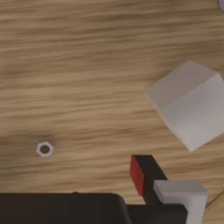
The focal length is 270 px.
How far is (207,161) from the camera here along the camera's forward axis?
0.858 feet

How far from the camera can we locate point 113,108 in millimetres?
225

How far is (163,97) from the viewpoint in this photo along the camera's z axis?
0.200 meters

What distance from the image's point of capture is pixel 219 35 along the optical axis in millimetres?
220

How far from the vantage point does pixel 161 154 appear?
0.251 m

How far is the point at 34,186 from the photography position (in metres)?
0.238
